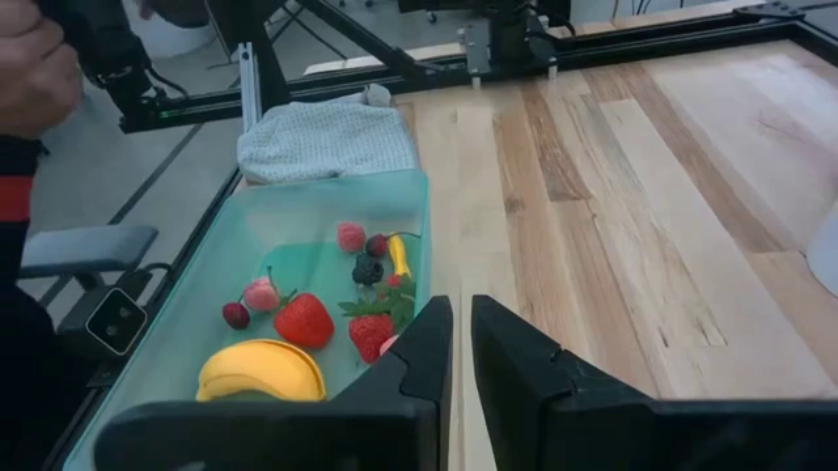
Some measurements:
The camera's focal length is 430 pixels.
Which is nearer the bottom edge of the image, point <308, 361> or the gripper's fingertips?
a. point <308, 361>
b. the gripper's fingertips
a
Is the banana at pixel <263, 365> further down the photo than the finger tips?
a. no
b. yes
b
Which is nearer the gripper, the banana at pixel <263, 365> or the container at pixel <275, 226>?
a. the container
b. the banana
b
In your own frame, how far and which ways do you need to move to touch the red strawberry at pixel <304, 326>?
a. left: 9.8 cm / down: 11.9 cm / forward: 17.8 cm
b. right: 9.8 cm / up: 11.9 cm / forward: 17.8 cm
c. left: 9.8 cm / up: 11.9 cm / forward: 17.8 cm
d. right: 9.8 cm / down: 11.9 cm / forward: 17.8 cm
a
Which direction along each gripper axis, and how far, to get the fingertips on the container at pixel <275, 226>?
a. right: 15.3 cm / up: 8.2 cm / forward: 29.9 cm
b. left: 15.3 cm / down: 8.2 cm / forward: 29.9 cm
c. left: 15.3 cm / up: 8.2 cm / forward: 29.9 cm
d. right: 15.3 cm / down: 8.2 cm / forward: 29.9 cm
b
